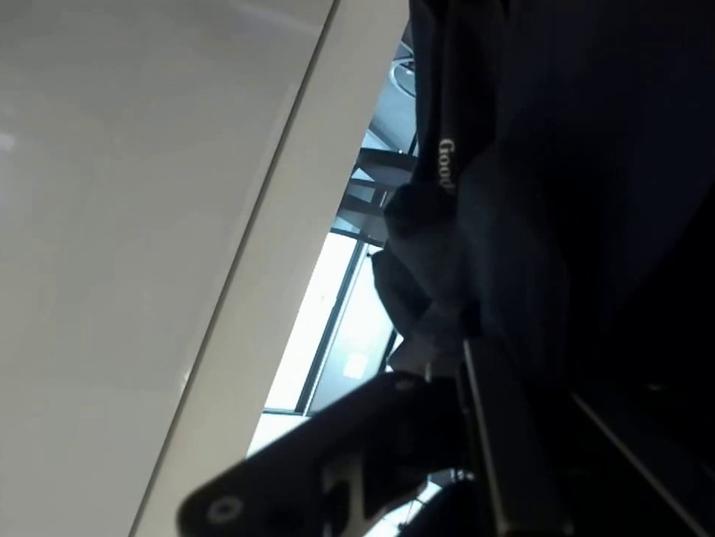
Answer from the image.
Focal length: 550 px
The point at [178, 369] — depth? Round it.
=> ~0.56 m
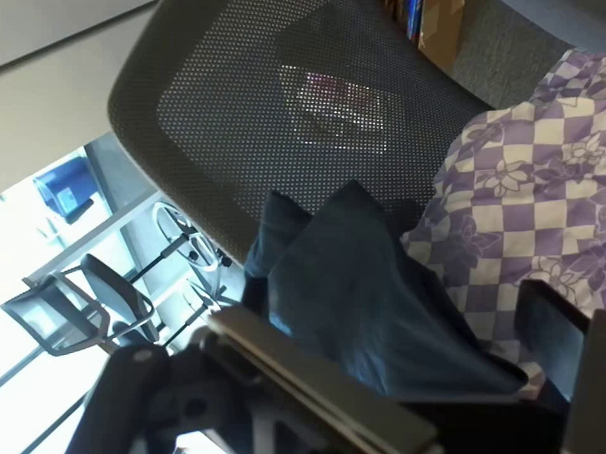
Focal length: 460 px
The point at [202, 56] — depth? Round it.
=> ~0.35 m
